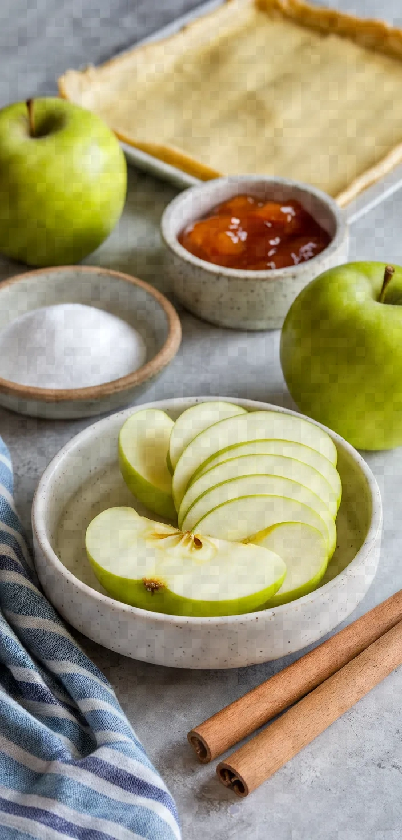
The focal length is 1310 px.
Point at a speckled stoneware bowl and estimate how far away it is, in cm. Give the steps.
Location: (188, 636)
Opposite edges: (35, 535), (368, 588)
Span in pixels = √((368 - 35)² + (588 - 535)²) = 337 px
Physical span ≈ 13.8 cm
Depth = focal length × physical span / span in pixels = 1310 × 13.8 / 337 = 53.6 cm
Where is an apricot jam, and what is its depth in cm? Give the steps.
Location: (256, 235)
Opposite edges: (178, 237), (328, 235)
Span in pixels = √((328 - 178)² + (237 - 235)²) = 150 px
Physical span ≈ 8.3 cm
Depth = focal length × physical span / span in pixels = 1310 × 8.3 / 150 = 72.5 cm
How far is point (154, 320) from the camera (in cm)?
70.6
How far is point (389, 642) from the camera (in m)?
0.537
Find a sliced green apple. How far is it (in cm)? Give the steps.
Location: (179, 568)
Opposite edges: (87, 546), (277, 588)
Span in pixels = √((277 - 87)² + (588 - 546)²) = 195 px
Physical span ≈ 7.7 cm
Depth = focal length × physical span / span in pixels = 1310 × 7.7 / 195 = 51.7 cm
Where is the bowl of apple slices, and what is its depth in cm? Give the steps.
Location: (206, 531)
Opposite edges: (35, 536), (380, 528)
Span in pixels = √((380 - 35)² + (536 - 528)²) = 345 px
Physical span ≈ 14.3 cm
Depth = focal length × physical span / span in pixels = 1310 × 14.3 / 345 = 54.3 cm
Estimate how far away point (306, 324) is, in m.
0.629
